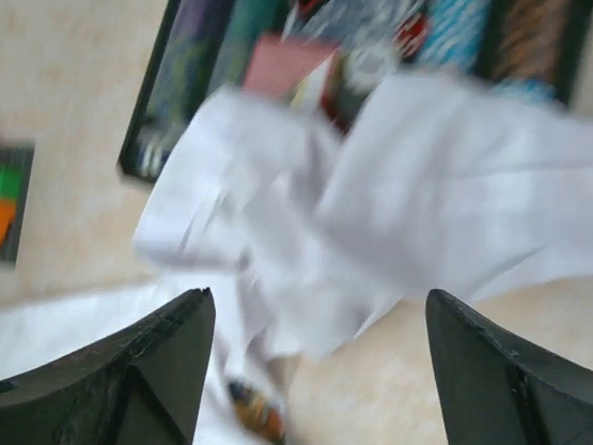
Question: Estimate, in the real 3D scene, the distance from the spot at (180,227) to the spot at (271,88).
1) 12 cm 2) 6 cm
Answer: 1

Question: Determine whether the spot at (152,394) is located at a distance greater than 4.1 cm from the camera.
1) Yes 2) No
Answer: 1

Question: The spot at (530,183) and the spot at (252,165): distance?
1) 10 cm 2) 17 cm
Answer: 2

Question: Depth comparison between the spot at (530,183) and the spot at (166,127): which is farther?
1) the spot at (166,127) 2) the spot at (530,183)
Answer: 1

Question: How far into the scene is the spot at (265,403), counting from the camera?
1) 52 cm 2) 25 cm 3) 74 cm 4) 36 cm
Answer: 4

